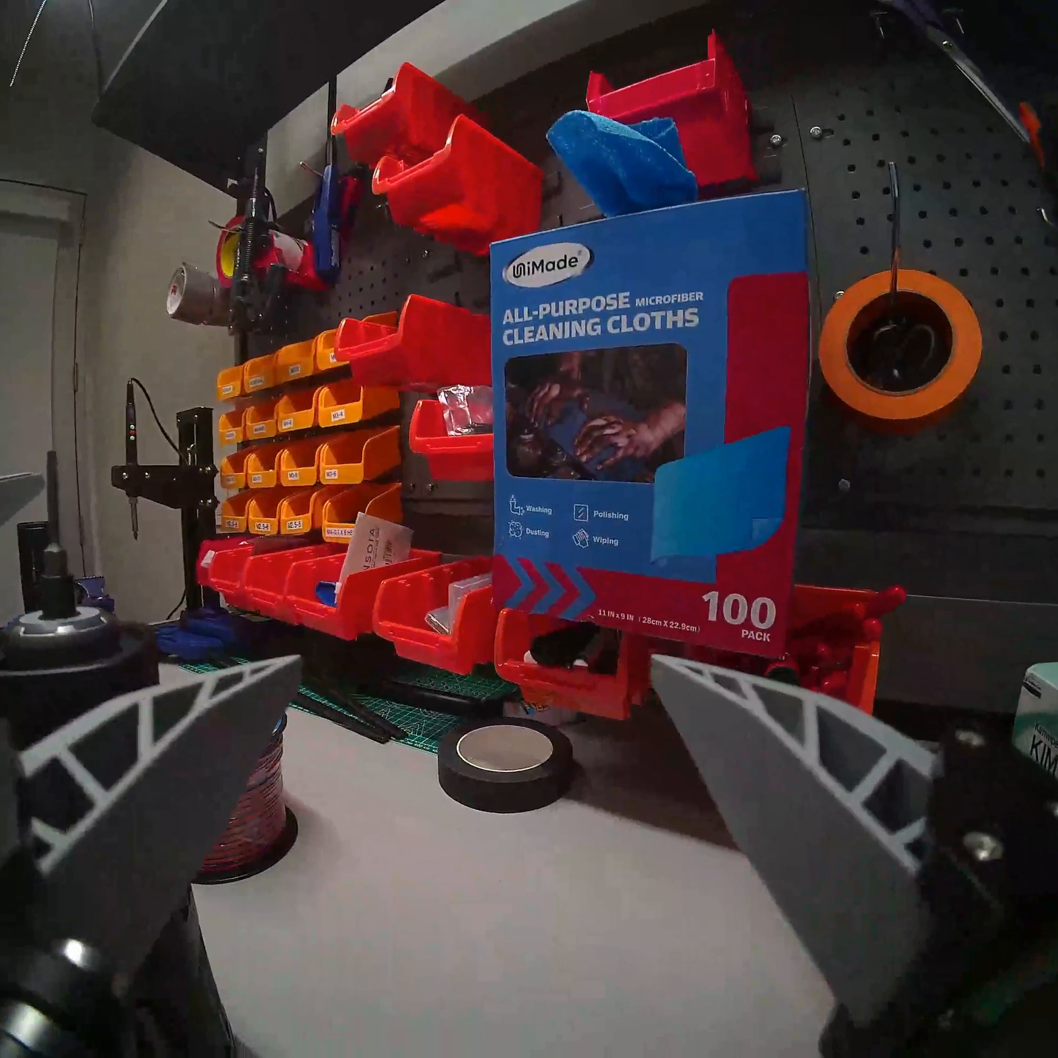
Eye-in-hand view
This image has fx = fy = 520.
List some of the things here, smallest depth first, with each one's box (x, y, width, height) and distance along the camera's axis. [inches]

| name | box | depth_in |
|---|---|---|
| Kimtech wipes box | [491, 191, 318, 465] | 10.7 |
| blue microfiber cloth | [547, 110, 151, 107] | 11.3 |
| orange tape roll | [819, 269, 163, 163] | 12.1 |
| red plastic bin | [587, 33, 170, 155] | 12.3 |
| red plastic bin | [494, 608, 156, 111] | 13.1 |
| black tape roll | [438, 718, 135, 95] | 15.7 |
| red plastic bin | [408, 400, 86, 80] | 17.1 |
| red plastic bin | [372, 115, 171, 140] | 17.8 |
| red plastic bin | [330, 62, 154, 103] | 18.9 |
| red plastic bin | [373, 556, 123, 119] | 19.3 |
| red plastic bin | [337, 294, 154, 96] | 19.8 |
| red plastic bin | [285, 549, 155, 91] | 20.8 |
| red plastic bin | [240, 543, 106, 79] | 25.3 |
| yellow plastic bin | [321, 482, 81, 62] | 26.0 |
| yellow plastic bin | [316, 379, 84, 49] | 27.7 |
| yellow plastic bin | [317, 425, 84, 59] | 28.2 |
| yellow plastic bin | [275, 390, 41, 44] | 30.0 |
| yellow plastic bin | [279, 485, 67, 50] | 30.6 |
| yellow plastic bin | [244, 399, 33, 41] | 31.1 |

